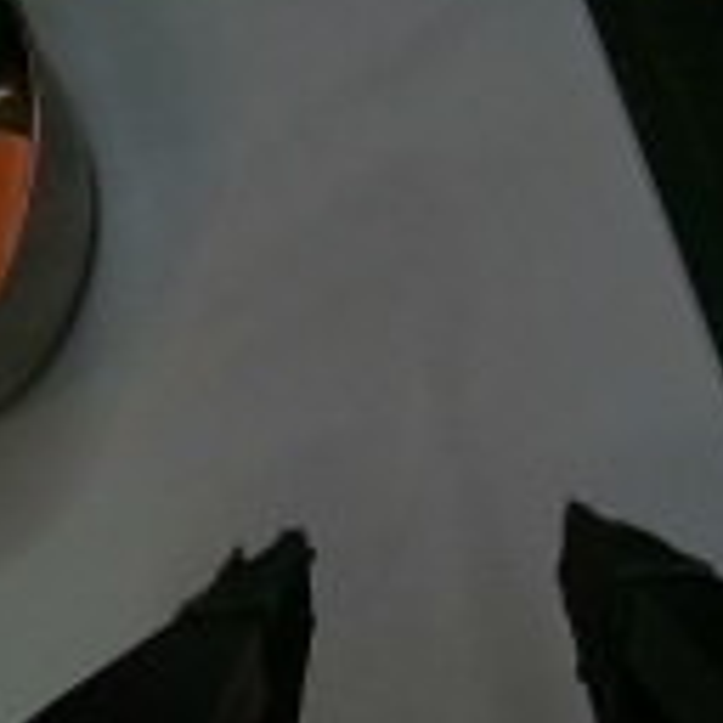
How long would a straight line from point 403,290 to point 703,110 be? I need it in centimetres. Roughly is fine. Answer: Around 9 cm, point to point.
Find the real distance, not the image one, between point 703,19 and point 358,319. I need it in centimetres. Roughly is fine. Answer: About 12 cm.
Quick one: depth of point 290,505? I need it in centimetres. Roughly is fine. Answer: Depth: 27 cm.
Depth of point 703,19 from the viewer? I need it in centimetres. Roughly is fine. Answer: Approximately 25 cm.
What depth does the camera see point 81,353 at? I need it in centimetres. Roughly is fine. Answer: About 31 cm from the camera.
